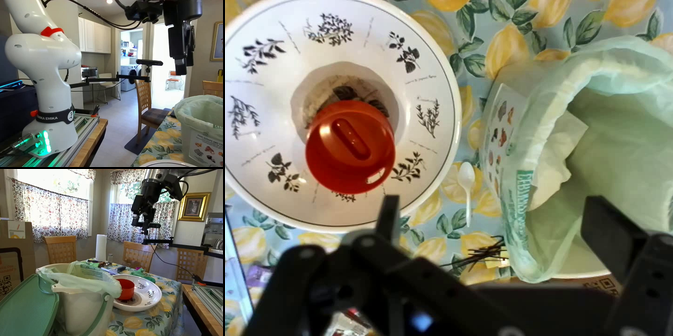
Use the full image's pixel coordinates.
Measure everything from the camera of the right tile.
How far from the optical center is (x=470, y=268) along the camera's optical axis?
682mm

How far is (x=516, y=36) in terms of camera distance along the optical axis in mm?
515

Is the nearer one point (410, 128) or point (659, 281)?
point (659, 281)

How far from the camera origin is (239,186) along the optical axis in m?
0.441

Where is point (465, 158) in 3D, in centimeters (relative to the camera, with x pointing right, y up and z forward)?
(2.7, 1.6, 58.2)

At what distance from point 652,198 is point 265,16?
49.3 centimetres

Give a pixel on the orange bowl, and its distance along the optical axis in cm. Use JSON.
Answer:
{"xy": [350, 148], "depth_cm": 50.3}

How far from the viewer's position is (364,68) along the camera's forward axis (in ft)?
1.546

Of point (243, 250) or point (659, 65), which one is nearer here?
point (659, 65)

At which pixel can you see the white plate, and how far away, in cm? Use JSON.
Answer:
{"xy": [269, 89], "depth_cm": 44.9}

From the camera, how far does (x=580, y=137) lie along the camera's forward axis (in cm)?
51.3

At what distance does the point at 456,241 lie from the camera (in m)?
0.656

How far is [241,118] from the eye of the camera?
44.2 cm

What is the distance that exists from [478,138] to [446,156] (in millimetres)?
95

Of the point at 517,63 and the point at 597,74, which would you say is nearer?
the point at 597,74

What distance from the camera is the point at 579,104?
0.516m

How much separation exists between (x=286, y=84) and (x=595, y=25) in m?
0.465

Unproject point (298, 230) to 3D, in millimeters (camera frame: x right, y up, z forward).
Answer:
(-253, -106, 563)

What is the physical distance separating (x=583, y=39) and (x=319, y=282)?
0.559 meters
